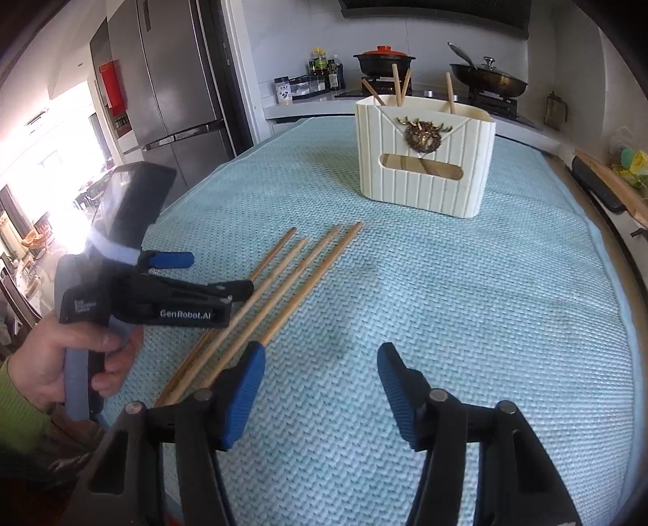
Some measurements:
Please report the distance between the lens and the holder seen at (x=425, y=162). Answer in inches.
9.2 in
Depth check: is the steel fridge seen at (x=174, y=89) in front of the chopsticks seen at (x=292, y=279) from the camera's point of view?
No
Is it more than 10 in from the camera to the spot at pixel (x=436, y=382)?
No
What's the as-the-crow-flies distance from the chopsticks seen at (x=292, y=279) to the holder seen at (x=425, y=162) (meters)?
0.191 m
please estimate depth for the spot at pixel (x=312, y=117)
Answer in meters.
0.721 m
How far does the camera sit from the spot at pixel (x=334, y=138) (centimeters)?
50.8 cm
